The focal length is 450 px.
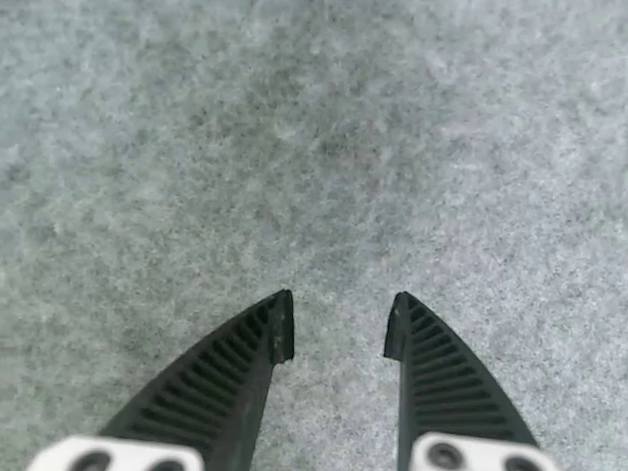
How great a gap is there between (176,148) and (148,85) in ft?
0.068

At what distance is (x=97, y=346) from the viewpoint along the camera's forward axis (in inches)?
5.85

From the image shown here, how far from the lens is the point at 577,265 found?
15.5cm

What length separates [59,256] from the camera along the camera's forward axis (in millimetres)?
145

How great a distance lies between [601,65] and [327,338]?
129 mm

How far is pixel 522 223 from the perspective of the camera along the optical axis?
0.499 ft

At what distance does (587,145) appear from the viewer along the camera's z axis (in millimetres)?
150

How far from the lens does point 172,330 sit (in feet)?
0.491

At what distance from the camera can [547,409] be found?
0.159 m

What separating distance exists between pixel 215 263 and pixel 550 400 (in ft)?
0.417

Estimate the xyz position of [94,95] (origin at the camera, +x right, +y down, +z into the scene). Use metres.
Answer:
(-0.067, -0.043, 0.140)

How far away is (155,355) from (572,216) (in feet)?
0.487

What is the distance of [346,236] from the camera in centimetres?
14.9

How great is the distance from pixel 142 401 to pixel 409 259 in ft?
0.311

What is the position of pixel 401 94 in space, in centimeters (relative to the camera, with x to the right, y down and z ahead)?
(2.8, -4.6, 14.5)

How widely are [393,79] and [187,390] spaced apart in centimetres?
11.0

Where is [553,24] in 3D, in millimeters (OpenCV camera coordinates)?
(78, -69, 145)

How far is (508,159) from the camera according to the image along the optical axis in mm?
149
